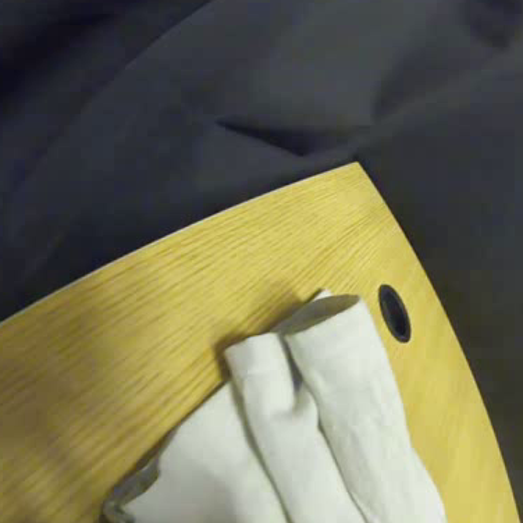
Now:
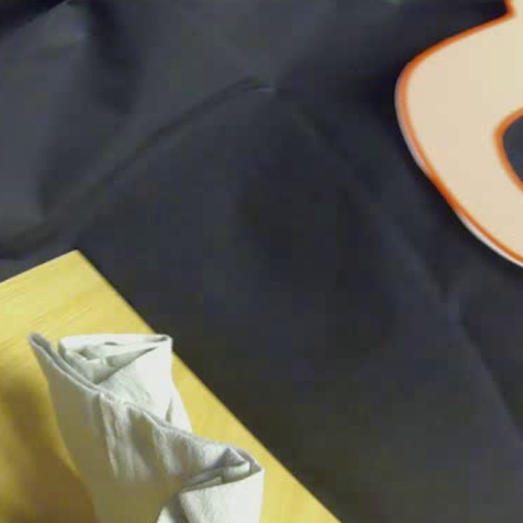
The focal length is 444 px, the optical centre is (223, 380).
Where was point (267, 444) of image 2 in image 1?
[490, 409]
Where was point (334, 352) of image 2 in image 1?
out of view
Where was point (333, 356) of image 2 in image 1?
out of view
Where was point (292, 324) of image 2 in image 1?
out of view
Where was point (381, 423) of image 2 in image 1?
out of view
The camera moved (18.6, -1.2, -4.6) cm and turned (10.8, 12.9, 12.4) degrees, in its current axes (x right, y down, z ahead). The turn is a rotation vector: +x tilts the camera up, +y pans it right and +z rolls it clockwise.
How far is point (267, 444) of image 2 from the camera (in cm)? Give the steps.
In image 1: (490, 409)
Lens distortion: too large to triangulate
Depth ~ 60.1 cm
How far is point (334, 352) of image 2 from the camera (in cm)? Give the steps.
In image 1: out of view, so can't triangulate
Depth ~ 49.8 cm
